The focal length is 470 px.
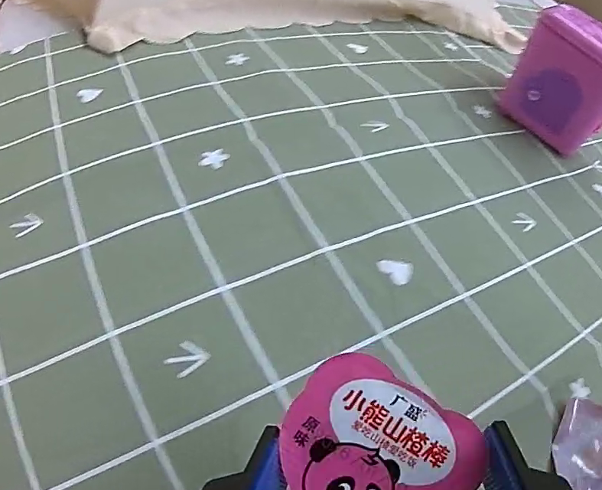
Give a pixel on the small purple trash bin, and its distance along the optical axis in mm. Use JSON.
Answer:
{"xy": [567, 81], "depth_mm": 267}

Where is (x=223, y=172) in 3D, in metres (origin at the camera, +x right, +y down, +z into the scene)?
(-0.039, -0.037, 0.232)

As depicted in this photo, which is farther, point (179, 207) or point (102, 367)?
point (179, 207)

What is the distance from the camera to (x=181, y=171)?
0.750ft

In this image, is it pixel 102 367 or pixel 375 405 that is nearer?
pixel 375 405

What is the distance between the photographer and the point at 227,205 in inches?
8.61

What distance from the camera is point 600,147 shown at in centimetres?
33.6

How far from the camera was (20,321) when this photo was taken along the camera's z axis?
16.7 centimetres

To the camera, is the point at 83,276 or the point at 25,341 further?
the point at 83,276

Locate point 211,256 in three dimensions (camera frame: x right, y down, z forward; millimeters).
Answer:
(-38, 4, 200)

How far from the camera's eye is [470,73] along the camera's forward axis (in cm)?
35.4

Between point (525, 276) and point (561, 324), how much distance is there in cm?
3.1

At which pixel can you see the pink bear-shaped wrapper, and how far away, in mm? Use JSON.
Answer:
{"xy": [365, 479], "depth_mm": 100}

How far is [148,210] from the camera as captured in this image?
21.1 cm

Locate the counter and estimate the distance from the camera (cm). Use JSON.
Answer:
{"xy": [120, 234], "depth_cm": 20.0}

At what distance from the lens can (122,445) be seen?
146 millimetres

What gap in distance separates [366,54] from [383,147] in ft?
0.374

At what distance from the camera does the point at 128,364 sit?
0.540 ft

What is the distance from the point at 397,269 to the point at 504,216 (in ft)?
0.280

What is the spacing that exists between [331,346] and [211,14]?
0.897 feet
